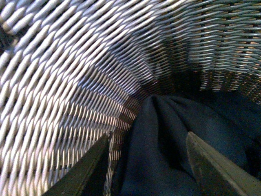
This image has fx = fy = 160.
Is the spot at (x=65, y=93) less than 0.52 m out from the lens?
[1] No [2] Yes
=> [2] Yes
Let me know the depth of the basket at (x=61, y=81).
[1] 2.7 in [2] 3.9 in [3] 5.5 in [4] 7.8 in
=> [4] 7.8 in
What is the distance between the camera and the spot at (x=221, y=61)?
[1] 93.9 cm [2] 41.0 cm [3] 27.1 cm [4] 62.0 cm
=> [3] 27.1 cm
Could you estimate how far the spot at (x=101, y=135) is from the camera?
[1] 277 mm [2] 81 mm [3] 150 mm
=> [1] 277 mm
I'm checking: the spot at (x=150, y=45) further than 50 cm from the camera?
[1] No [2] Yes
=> [1] No
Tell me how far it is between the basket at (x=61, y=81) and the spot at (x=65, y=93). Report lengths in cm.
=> 1.7 cm
